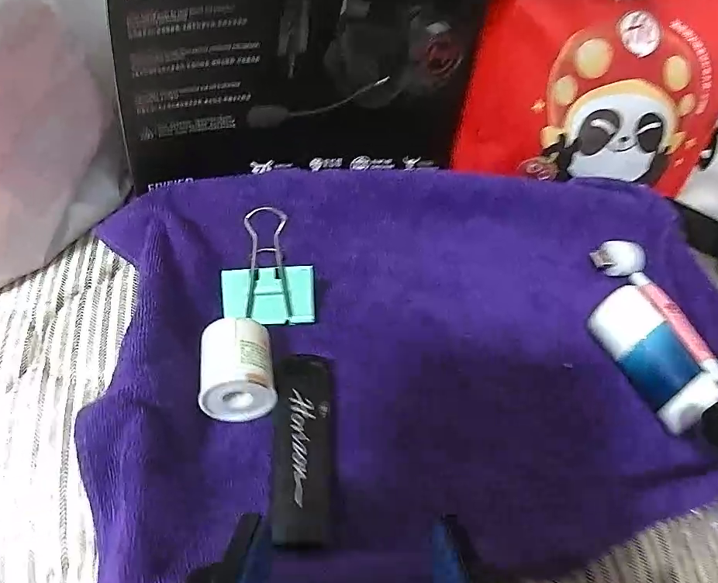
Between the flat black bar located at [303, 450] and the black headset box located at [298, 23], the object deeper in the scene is the black headset box.
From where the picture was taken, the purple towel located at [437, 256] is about 26.6 centimeters away.
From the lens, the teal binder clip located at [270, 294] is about 21.5 centimeters away.
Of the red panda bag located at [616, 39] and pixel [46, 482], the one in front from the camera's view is pixel [46, 482].
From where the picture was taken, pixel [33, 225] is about 21.6 centimeters away.
